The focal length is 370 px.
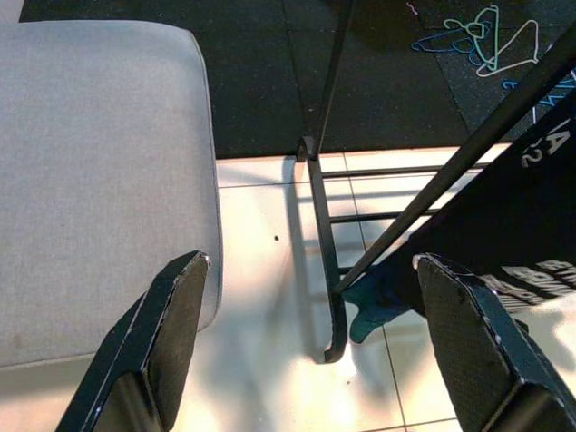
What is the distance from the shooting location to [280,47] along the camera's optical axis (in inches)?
45.00

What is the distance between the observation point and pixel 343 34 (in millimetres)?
544

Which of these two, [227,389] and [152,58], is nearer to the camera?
[152,58]

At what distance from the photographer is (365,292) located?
54.8 centimetres

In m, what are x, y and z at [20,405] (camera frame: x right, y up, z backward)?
(-0.479, -0.339, -0.669)

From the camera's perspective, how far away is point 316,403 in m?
0.71

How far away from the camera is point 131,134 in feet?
1.67

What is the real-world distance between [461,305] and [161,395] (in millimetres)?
69

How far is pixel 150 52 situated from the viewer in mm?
591

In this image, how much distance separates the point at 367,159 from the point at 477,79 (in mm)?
495

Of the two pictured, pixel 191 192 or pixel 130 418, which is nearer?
pixel 130 418

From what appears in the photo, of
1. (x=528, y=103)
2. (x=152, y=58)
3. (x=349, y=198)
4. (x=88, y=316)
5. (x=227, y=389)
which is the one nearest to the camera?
(x=528, y=103)

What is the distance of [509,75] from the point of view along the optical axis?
1.16 metres

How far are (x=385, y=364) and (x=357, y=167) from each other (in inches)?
19.17

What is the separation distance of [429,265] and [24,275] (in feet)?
1.48

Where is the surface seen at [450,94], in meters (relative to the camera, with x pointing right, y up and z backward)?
(0.492, 0.367, -1.114)

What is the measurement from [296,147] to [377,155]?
22.3 centimetres

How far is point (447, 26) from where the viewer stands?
1247mm

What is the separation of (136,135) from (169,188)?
0.10 meters

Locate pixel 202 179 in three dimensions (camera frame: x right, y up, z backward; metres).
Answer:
(-0.116, 0.050, -0.505)

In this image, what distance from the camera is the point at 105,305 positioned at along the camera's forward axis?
0.41 m

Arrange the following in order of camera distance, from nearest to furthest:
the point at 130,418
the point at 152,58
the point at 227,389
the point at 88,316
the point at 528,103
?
the point at 130,418, the point at 528,103, the point at 88,316, the point at 152,58, the point at 227,389

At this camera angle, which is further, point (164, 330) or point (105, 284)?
point (105, 284)
